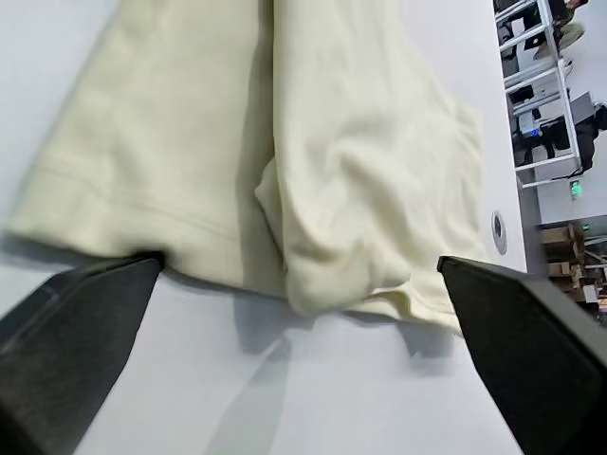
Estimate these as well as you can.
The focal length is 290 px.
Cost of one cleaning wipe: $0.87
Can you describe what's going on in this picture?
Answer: A cream cloth lies partly folded and rumpled on a smooth white table, with two dark gripper fingers reaching in from the lower corners. In the upper right, past the table's edge, there is a pale metal frame and some brown boxes in the background.
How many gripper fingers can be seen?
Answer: Two gripper fingers can be seen.
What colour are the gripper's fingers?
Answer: The gripper's fingers are black.
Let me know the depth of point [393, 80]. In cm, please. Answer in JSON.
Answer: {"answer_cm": 20.4}
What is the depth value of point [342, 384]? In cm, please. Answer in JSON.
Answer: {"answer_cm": 14.7}
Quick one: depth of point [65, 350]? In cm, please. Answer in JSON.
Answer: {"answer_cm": 5.5}
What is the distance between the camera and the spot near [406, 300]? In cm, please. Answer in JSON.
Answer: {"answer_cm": 18.3}
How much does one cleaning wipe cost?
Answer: One cleaning wipe costs $0.87.
